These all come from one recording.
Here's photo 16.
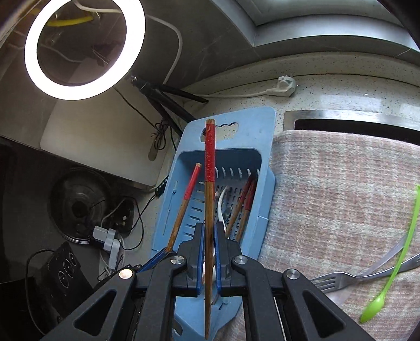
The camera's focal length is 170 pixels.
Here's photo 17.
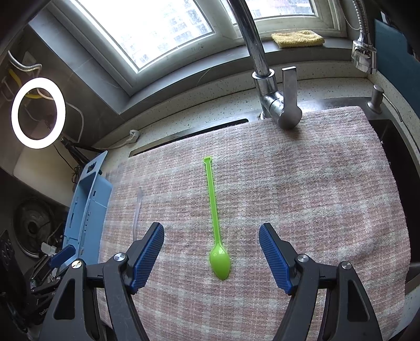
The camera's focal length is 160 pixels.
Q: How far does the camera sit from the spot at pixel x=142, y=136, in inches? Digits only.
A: 18.2
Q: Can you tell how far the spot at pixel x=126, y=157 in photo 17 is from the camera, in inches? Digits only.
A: 17.7
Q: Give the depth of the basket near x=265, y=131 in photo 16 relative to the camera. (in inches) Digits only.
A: 7.4
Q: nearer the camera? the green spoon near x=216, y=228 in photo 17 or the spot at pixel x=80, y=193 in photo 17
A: green spoon near x=216, y=228 in photo 17
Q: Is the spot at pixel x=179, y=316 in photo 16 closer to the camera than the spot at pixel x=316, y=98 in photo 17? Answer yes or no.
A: yes
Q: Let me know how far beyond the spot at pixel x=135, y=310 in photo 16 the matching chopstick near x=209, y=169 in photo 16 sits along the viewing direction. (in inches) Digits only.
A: 2.8
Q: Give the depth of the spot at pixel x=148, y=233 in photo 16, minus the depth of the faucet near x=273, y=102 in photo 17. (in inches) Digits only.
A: 8.5
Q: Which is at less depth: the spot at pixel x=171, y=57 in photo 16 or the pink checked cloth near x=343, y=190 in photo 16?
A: pink checked cloth near x=343, y=190 in photo 16
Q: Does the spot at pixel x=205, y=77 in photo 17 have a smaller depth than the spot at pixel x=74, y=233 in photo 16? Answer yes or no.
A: yes
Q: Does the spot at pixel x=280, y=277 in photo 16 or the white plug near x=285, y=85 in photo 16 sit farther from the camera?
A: white plug near x=285, y=85 in photo 16
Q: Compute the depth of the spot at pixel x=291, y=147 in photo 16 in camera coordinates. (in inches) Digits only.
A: 8.4
